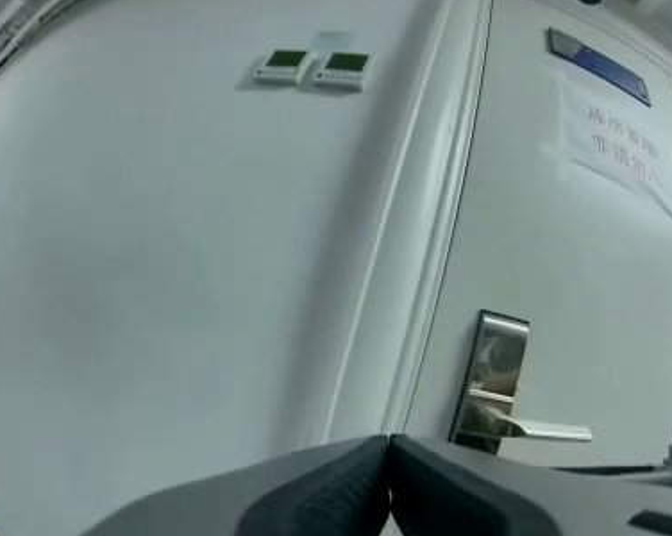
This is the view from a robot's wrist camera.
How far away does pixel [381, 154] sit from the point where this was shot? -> 36 centimetres.
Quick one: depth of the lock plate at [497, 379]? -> 27 centimetres.
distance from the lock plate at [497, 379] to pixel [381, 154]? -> 34 centimetres.
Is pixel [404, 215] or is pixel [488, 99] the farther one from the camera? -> Pixel [488, 99].
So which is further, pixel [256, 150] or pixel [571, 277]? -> Pixel [256, 150].
